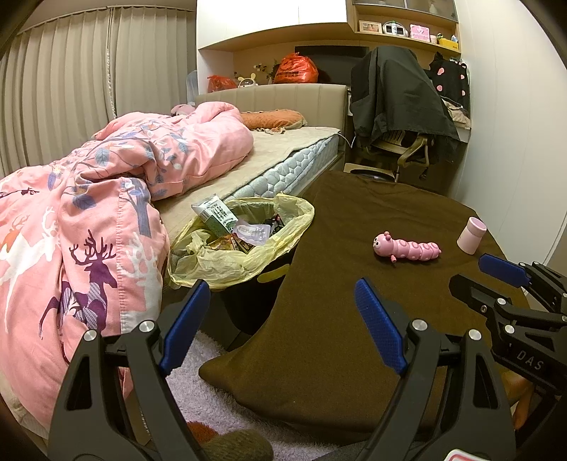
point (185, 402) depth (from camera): 7.5 in.
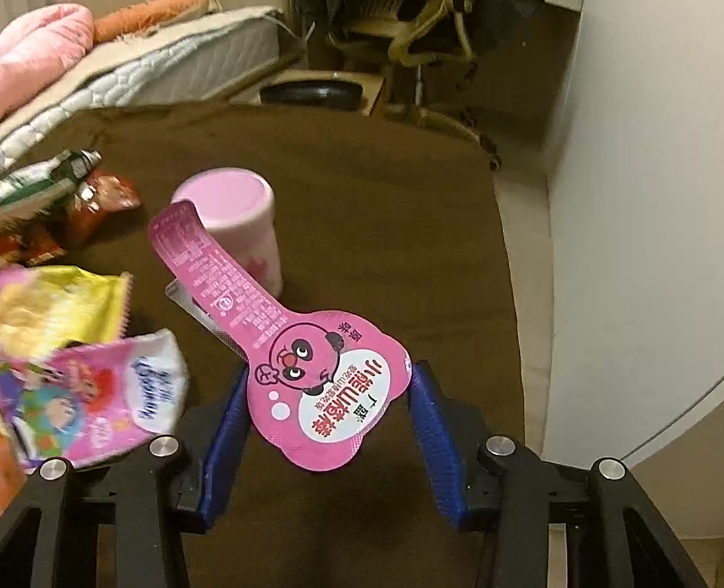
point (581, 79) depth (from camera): 34.3 in.
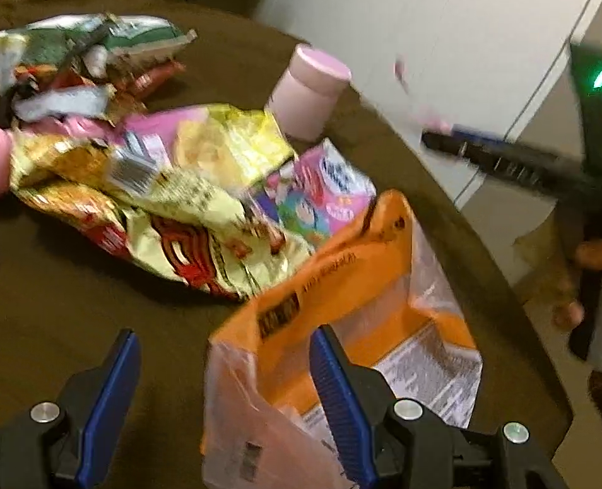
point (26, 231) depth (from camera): 5.7 in.
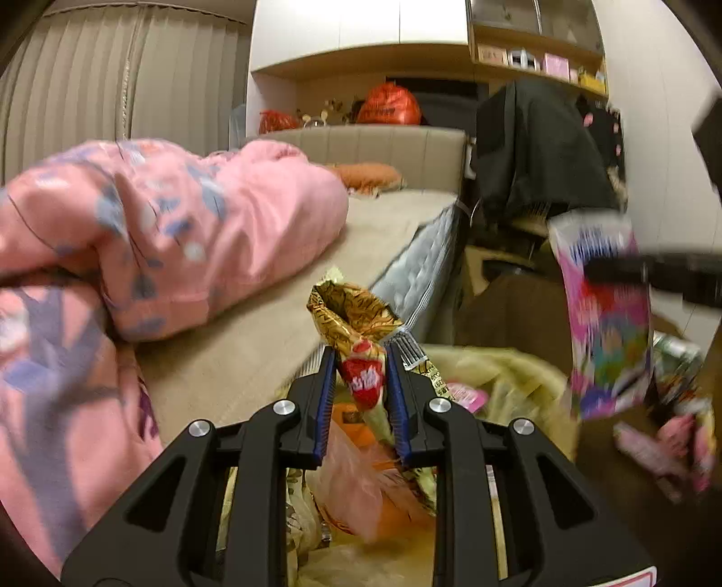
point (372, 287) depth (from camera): 14.1 in.
